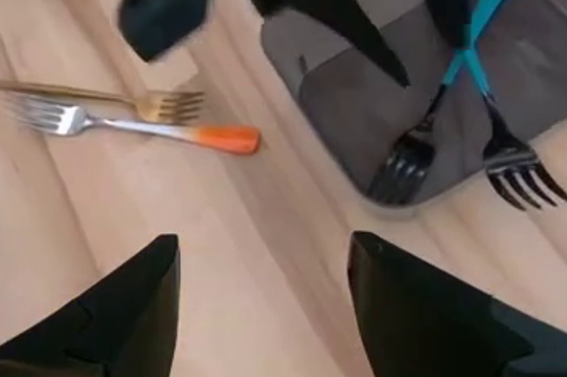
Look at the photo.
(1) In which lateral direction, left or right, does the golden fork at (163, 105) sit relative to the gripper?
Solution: The answer is left.
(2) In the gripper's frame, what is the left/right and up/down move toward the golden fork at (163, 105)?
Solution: You'd move 56 mm left and 43 mm down.
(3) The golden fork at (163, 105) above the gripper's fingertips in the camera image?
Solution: Yes.
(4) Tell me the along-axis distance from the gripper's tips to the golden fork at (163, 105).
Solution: About 289 mm along the axis.
